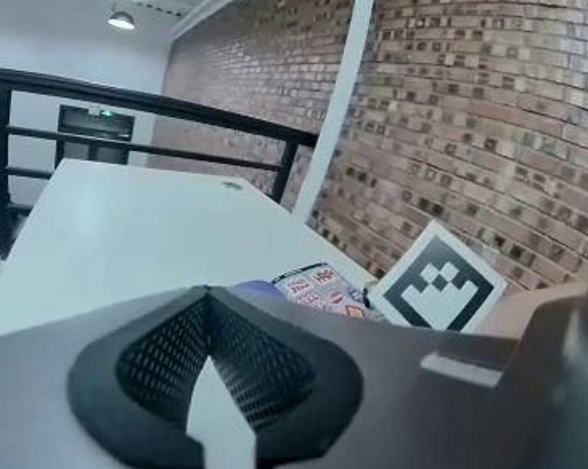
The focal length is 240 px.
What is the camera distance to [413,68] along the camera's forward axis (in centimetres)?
97.2

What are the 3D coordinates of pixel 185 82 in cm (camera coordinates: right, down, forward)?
(-170.8, -253.8, 324.8)

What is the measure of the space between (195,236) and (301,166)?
48.40 inches

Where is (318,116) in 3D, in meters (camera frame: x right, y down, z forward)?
(0.184, -0.705, 1.414)

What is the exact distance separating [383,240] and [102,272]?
1144mm

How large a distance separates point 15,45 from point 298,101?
19.178ft

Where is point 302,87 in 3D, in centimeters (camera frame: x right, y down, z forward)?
(11.0, -96.6, 147.6)

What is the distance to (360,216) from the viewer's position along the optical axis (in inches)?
49.93

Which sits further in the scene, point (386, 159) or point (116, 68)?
point (116, 68)

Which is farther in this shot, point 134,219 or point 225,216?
point 225,216

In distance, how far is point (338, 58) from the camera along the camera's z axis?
1.25 m

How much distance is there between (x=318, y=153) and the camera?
1.21 metres

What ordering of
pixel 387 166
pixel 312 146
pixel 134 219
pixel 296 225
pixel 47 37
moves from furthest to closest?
pixel 47 37 → pixel 312 146 → pixel 387 166 → pixel 296 225 → pixel 134 219

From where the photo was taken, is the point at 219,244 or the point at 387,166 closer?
the point at 219,244

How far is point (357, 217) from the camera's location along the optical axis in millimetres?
1281

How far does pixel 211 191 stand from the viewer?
24.85 inches

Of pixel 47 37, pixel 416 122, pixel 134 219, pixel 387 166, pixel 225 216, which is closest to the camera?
pixel 134 219

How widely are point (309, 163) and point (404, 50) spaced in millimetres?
805

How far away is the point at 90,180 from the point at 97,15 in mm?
5755

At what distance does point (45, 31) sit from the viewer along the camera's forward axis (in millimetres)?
1945

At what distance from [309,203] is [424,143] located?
610 millimetres

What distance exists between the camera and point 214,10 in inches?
94.01

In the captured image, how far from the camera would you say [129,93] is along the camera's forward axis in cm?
65.4
